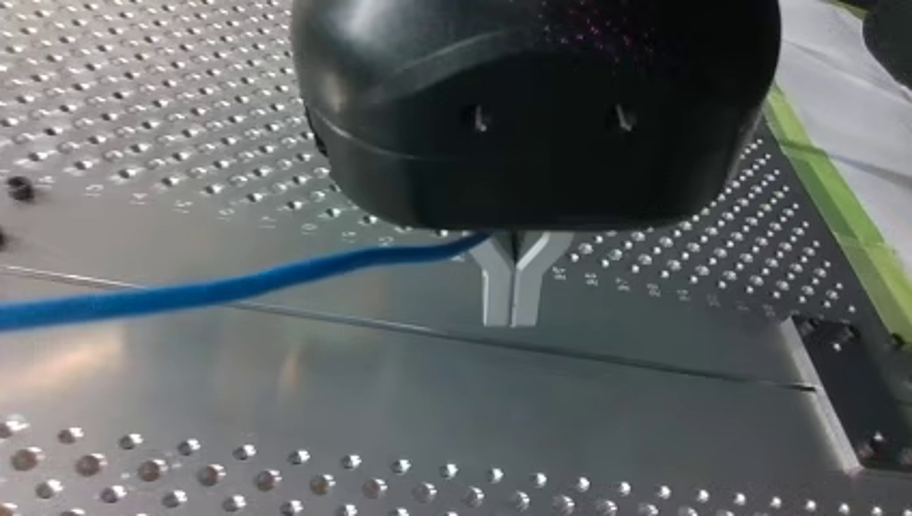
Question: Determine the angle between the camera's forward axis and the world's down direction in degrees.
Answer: 47 deg

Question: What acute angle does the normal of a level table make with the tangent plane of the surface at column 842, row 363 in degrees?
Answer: 88 deg

